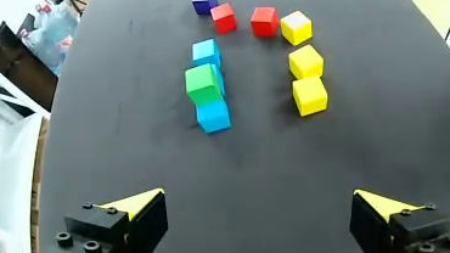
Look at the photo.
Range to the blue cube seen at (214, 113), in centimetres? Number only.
27

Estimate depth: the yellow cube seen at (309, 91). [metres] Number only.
0.27

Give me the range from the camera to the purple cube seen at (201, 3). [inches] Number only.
15

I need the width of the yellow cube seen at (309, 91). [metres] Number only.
0.03

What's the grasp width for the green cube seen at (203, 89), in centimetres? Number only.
3

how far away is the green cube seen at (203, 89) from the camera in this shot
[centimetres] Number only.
26

